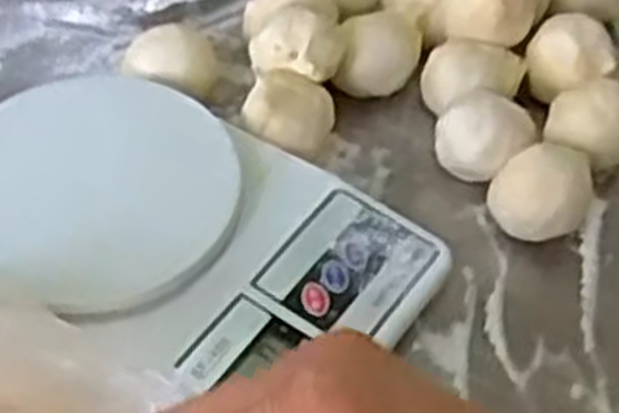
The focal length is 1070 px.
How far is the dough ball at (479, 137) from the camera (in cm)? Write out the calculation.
Edge pixels: (442, 168), (517, 103)
True size ≈ 4.7 cm
Apparent size = √((517 − 442)² + (168 − 103)²) = 99 px
Depth = focal length × true size ÷ apparent size = 1070 × 4.7 ÷ 99 = 50.8 cm
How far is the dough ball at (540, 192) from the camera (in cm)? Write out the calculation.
Edge pixels: (486, 193), (594, 193)
True size ≈ 4.9 cm
Apparent size = 594 − 486 = 108 px
Depth = focal length × true size ÷ apparent size = 1070 × 4.9 ÷ 108 = 48.5 cm
